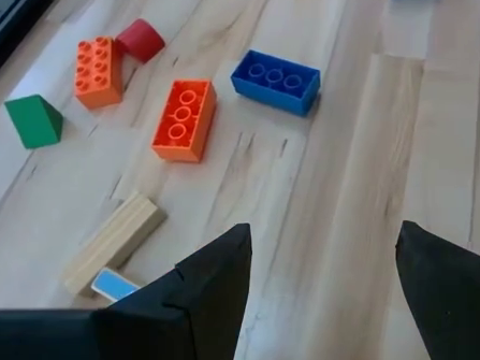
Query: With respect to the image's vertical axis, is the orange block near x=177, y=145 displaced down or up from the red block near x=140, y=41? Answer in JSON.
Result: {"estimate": "down"}
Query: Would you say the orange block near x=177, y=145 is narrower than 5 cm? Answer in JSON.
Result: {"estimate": true}
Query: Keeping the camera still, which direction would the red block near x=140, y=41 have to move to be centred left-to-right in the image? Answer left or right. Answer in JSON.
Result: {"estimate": "right"}
